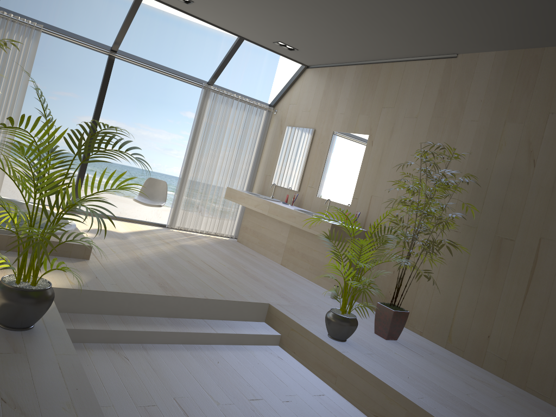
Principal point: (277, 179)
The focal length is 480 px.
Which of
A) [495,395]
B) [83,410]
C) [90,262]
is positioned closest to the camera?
[83,410]

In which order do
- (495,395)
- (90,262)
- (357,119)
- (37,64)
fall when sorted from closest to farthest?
(495,395), (90,262), (357,119), (37,64)

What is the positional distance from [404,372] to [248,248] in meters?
3.74

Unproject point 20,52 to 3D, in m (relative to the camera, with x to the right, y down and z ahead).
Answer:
(-2.90, -1.43, 5.41)

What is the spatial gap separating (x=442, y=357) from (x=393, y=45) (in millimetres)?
3098

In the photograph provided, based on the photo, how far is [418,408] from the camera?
2.86 metres

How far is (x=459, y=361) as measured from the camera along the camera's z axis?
4001 mm

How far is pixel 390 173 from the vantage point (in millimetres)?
5233

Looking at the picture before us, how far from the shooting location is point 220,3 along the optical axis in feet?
17.0

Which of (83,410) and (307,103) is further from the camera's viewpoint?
(307,103)

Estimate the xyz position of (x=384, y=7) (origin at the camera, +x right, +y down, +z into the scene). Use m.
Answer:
(0.92, -1.49, 4.15)

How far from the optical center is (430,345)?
4261 millimetres

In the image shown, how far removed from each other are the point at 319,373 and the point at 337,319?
1.36ft

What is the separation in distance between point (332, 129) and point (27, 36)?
375 centimetres

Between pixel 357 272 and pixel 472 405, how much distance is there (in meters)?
2.32

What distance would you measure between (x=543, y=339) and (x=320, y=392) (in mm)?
1771

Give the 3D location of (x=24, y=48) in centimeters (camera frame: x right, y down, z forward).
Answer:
(-288, -150, 547)

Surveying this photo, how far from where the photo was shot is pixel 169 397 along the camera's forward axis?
2.74m

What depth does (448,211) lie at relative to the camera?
179 inches

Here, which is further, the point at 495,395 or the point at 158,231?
the point at 158,231

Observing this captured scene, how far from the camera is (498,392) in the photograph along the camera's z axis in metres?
3.48

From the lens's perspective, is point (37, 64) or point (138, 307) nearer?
point (138, 307)

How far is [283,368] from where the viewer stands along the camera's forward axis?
3.58 m
